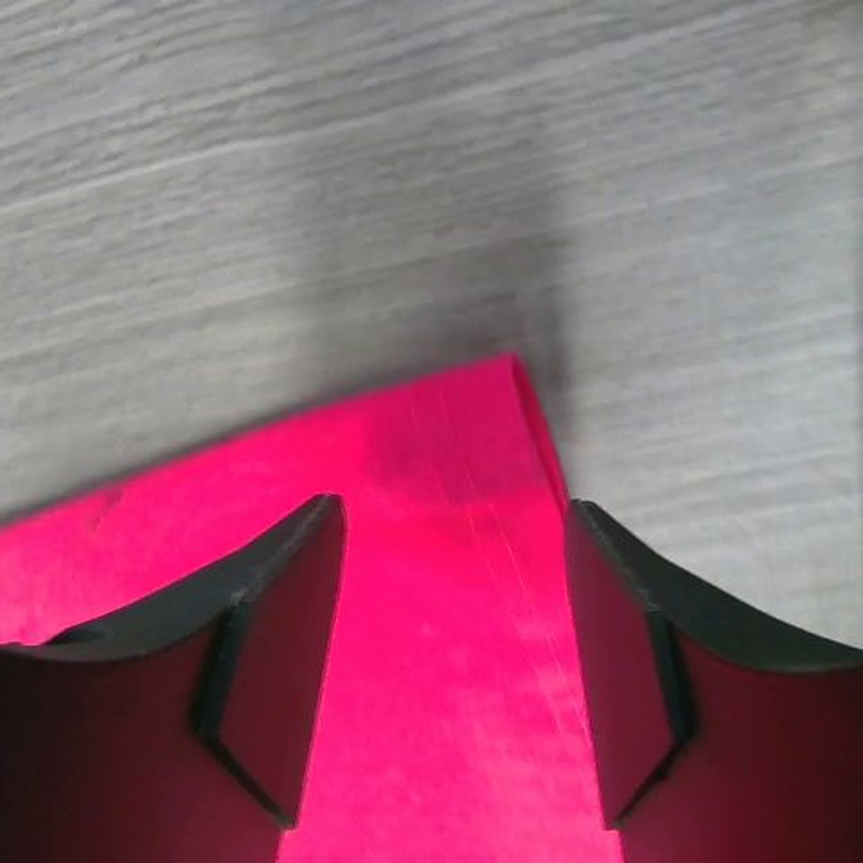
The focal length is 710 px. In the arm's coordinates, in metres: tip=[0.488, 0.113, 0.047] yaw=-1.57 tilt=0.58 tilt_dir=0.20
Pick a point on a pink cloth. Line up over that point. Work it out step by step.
Pink cloth: at (453, 750)
Where the gripper would land: (463, 475)
Offset right in the image ≈ -0.002 m
Offset up in the image ≈ -0.085 m
Image right, in the arm's axes = (cos(yaw), sin(yaw)) = (cos(-1.57), sin(-1.57)) = (0.001, -1.000)
Image up, in the arm's axes = (-sin(yaw), cos(yaw)) = (1.000, 0.001)
Move = offset right × image right + offset up × image up = -0.002 × (0.001, -1.000) + (-0.085) × (1.000, 0.001) = (-0.085, 0.002) m
New position = tip + move = (0.488, 0.113) + (-0.085, 0.002) = (0.403, 0.115) m
Length of the move = √((-0.085)² + 0.002²) = 0.085 m
Lined up already (within 0.02 m)? 0.085 ≥ 0.02, so no
